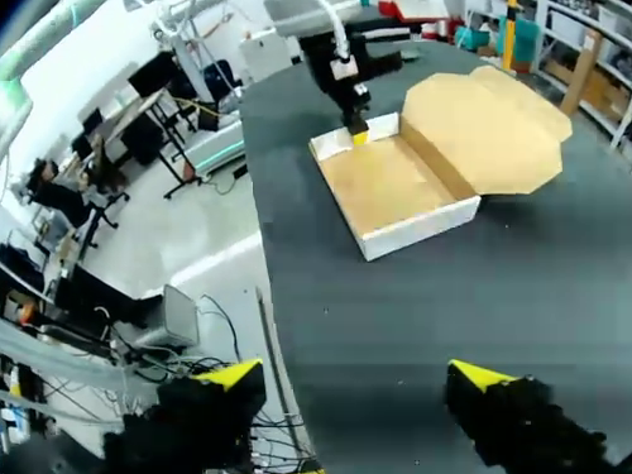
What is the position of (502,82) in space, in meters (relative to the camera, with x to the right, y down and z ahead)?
(0.259, -0.239, 0.269)

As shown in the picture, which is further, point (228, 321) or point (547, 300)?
point (228, 321)

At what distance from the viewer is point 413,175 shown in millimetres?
336

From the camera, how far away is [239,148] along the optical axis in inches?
65.27

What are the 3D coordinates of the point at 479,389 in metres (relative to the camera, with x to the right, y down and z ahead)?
(0.051, 0.049, 0.062)

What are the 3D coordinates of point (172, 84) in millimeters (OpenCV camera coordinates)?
(-1097, -1147, 1521)

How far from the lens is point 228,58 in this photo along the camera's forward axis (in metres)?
2.425

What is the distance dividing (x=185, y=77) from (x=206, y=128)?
0.501 m

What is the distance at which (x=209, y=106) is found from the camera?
153.2 cm

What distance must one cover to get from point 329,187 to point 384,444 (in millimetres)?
318

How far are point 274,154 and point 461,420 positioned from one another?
1.482 feet

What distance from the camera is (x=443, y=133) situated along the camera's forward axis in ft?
0.994

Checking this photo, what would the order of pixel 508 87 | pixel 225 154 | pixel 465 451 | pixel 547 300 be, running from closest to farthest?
1. pixel 465 451
2. pixel 547 300
3. pixel 508 87
4. pixel 225 154

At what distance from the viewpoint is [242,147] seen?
164.8cm

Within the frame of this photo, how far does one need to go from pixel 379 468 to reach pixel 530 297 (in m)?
0.235

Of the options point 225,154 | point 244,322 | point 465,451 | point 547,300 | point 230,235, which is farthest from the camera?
point 225,154

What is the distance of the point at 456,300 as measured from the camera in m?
0.236

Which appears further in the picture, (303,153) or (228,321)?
(228,321)

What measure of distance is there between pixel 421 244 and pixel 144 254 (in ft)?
6.218

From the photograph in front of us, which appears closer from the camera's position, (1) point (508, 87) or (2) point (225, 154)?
(1) point (508, 87)

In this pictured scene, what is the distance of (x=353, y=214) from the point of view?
1.060 feet

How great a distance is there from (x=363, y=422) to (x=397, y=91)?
57.7 cm

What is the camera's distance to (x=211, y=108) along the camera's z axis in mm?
1537
